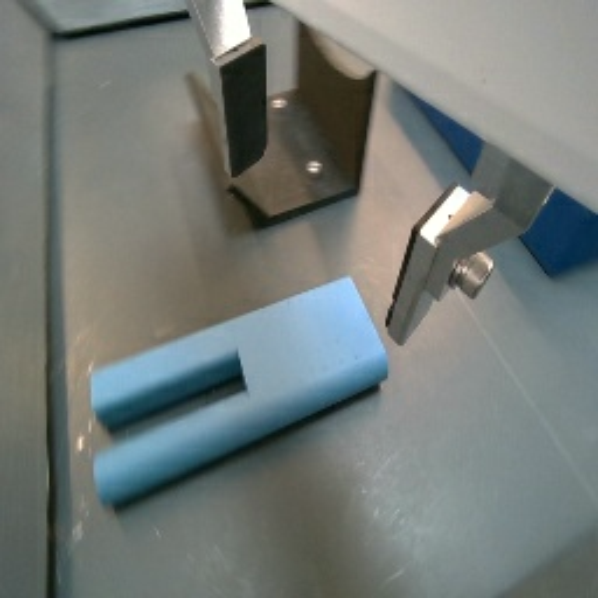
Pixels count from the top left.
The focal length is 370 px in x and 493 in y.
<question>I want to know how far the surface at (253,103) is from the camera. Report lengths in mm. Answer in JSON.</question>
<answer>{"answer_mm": 148}</answer>
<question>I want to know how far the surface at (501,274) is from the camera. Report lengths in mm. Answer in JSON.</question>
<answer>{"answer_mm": 254}</answer>
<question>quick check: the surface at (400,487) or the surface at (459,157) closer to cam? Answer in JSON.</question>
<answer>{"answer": "surface at (400,487)"}</answer>
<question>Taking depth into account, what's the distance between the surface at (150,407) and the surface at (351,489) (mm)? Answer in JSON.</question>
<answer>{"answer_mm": 109}</answer>
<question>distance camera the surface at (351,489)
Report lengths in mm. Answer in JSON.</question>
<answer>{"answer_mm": 184}</answer>
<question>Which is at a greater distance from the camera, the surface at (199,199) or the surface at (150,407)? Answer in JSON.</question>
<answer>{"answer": "surface at (199,199)"}</answer>
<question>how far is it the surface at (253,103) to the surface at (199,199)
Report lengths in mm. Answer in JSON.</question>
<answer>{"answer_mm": 146}</answer>
